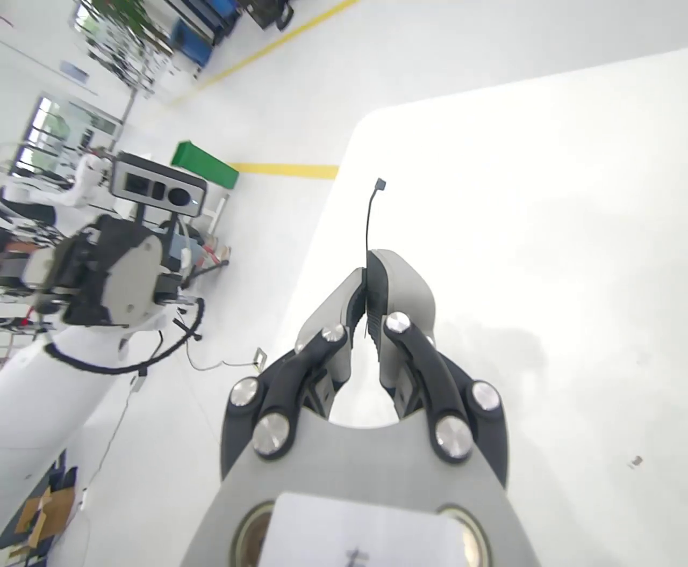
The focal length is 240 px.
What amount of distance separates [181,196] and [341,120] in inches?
67.67

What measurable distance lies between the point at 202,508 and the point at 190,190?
2.238 meters

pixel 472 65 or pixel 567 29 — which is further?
pixel 472 65

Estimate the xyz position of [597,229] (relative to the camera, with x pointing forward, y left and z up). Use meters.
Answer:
(0.244, -0.237, 0.037)

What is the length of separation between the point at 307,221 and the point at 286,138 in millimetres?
928

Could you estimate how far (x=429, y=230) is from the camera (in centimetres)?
35.0

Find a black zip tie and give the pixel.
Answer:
(368,226)

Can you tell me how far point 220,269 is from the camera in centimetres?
212.3

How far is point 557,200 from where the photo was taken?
27.1 cm

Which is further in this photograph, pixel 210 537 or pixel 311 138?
pixel 311 138

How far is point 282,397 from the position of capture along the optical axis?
2.52 inches

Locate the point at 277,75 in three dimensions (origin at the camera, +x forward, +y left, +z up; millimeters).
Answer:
(2421, 881, 1923)

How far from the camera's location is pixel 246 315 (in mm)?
1732

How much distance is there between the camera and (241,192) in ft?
7.370

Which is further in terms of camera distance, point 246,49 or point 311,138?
point 246,49

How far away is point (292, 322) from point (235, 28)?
16.322ft

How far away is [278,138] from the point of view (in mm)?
2103

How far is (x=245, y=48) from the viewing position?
10.237 ft
